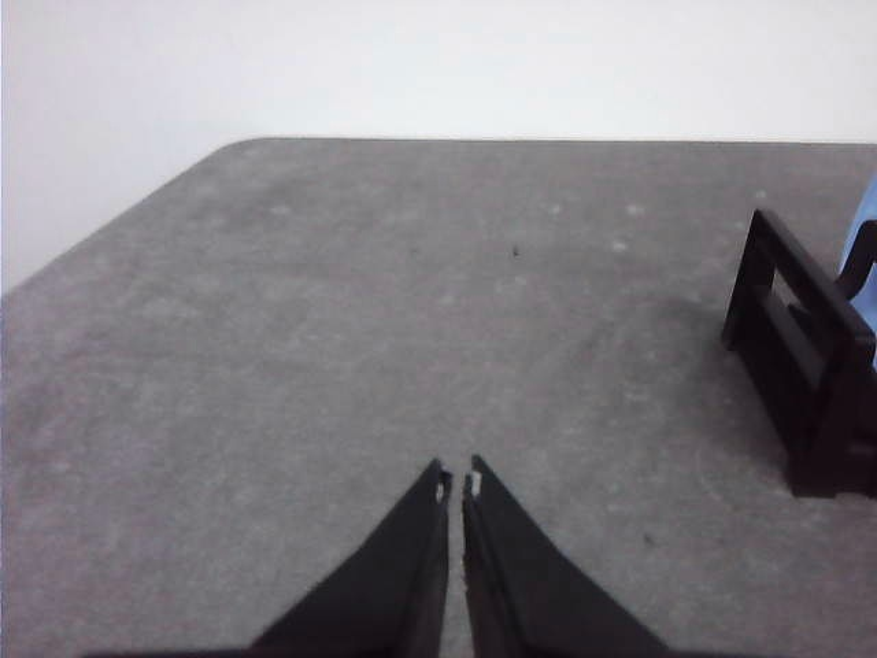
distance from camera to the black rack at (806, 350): 11.1 in
